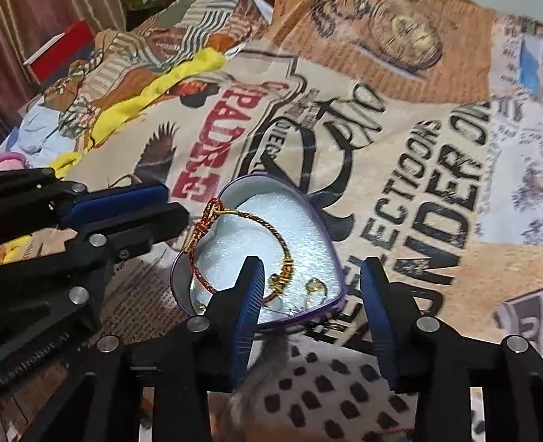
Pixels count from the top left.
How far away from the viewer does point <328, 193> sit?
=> Around 21.6 cm.
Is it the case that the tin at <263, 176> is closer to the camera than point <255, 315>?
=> No.
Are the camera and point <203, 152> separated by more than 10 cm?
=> Yes.
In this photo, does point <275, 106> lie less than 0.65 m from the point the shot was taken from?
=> Yes.
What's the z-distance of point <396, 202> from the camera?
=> Depth: 20.4 cm.
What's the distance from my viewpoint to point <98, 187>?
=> Roughly 25.8 cm from the viewpoint.
